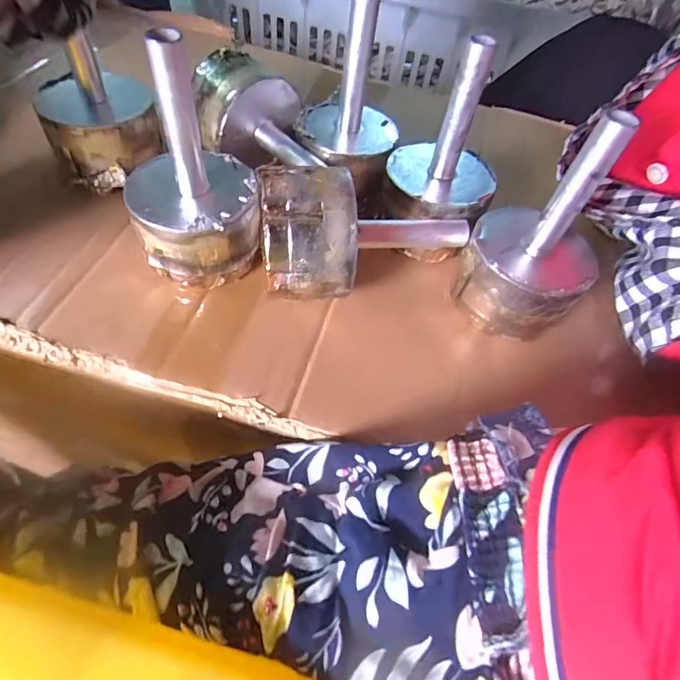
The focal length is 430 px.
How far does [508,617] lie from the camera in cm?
12.6

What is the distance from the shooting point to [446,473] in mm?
153

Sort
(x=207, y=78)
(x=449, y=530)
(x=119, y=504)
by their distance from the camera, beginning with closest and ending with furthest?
(x=449, y=530), (x=119, y=504), (x=207, y=78)

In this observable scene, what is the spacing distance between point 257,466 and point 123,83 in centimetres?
23.4

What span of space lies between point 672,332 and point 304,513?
0.174 meters

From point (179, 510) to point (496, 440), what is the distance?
134mm

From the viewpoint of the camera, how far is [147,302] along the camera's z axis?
220mm

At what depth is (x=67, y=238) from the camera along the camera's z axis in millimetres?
236

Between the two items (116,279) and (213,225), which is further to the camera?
(116,279)

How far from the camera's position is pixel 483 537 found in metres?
0.134

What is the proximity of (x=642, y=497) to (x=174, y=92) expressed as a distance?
21.0 cm

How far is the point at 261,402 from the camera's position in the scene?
194 mm

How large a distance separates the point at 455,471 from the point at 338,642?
6.6 centimetres

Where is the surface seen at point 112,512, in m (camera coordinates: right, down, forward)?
(-0.097, 0.074, 0.184)

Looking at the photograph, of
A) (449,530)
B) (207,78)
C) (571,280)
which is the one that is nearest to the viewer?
(449,530)

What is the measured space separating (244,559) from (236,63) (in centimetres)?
25.0

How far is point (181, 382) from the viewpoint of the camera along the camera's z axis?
0.196 m

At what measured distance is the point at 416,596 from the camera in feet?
0.437

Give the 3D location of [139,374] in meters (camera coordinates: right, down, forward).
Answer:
(-0.091, 0.016, 0.197)

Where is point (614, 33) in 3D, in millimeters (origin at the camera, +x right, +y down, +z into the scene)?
(247, -276, 388)

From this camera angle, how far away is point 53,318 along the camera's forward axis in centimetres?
20.6

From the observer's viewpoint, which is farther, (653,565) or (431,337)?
(431,337)

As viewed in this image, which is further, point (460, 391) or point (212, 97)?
point (212, 97)
